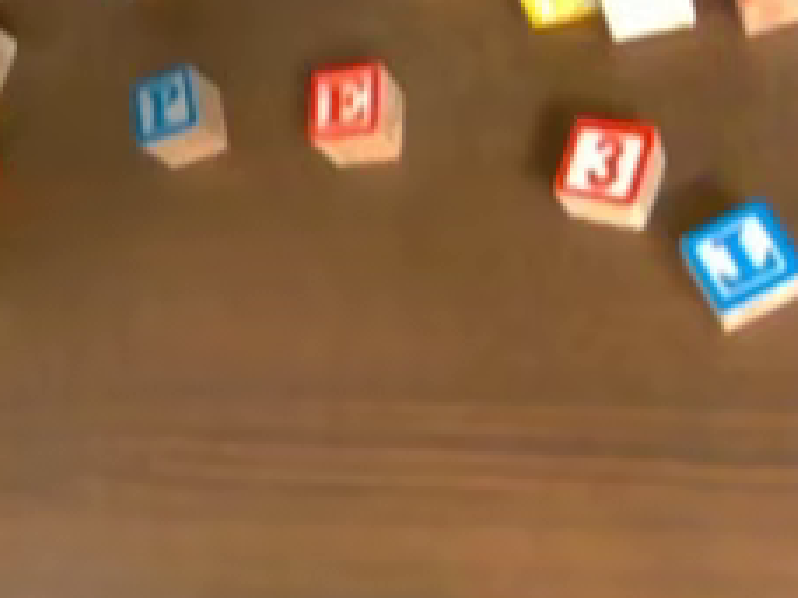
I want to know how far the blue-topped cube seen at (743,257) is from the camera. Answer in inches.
around 15.2in
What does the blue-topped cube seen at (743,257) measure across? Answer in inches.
around 1.2in
